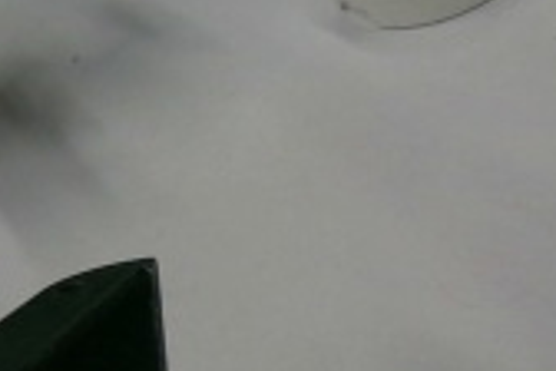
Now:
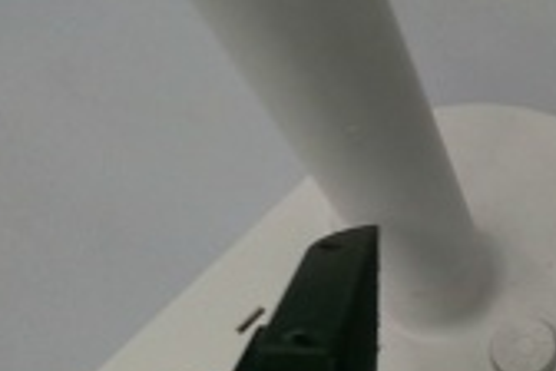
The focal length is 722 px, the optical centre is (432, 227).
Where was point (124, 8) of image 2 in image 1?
out of view
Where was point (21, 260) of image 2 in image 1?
out of view
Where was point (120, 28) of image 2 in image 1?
out of view
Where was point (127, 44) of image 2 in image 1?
out of view
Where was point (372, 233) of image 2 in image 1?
out of view
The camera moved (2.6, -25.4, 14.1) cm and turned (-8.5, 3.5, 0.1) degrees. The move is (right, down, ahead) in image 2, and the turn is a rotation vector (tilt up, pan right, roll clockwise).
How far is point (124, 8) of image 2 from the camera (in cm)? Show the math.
Match in image 1: out of view, so can't triangulate
Depth ≈ 29.1 cm
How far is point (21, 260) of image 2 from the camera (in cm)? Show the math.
Match in image 1: out of view, so can't triangulate
Depth ≈ 23.9 cm
